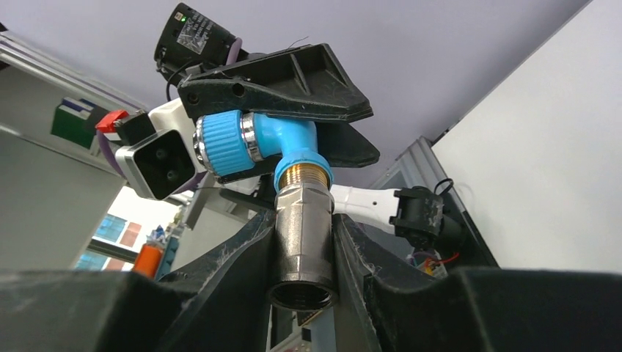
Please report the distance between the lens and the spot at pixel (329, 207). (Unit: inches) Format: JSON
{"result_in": 5.3}
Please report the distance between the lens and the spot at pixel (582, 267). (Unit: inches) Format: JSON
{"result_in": 15.7}
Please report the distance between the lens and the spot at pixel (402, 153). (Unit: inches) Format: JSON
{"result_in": 31.6}
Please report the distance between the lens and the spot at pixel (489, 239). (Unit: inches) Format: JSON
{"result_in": 20.4}
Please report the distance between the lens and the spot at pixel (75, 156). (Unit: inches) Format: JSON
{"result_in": 95.0}
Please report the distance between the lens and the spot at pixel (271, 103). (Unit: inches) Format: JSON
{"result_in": 7.1}
